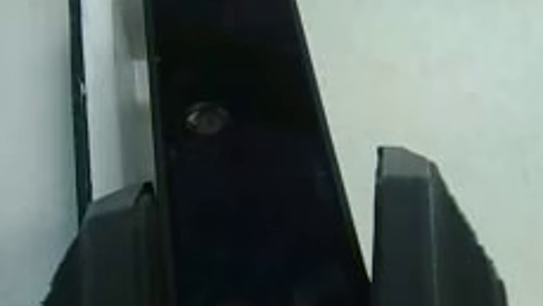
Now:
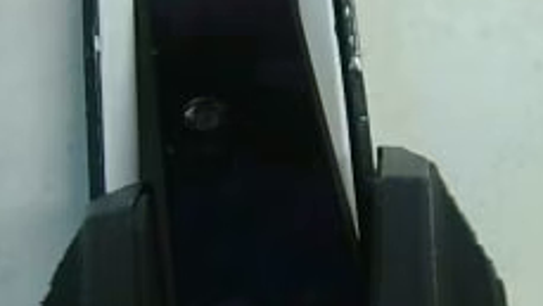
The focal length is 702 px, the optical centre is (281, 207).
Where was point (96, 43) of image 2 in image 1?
[82, 89]
